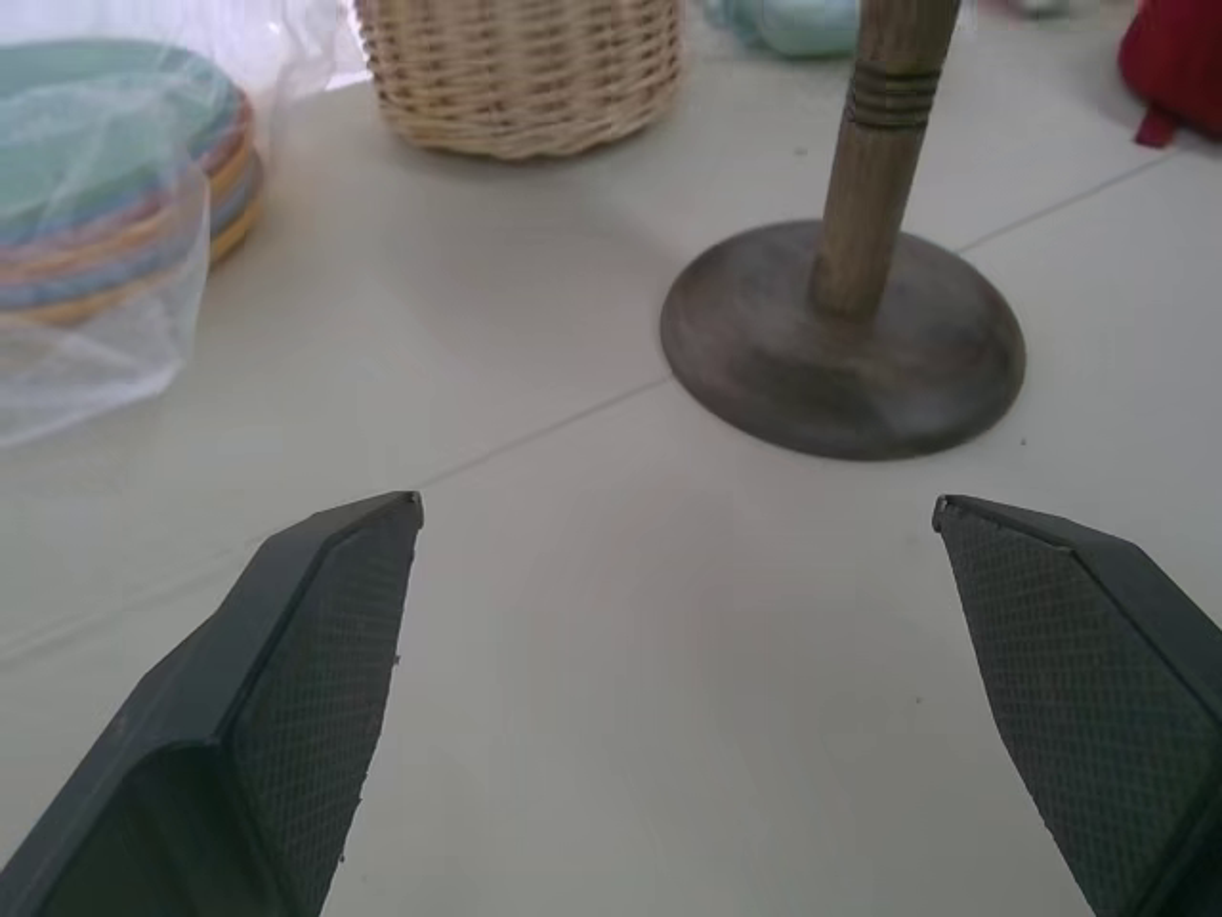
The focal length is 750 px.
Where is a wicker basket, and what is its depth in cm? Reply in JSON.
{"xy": [489, 77], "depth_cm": 39.2}
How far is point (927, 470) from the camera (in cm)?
26.6
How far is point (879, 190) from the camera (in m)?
0.265
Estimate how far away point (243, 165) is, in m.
0.388
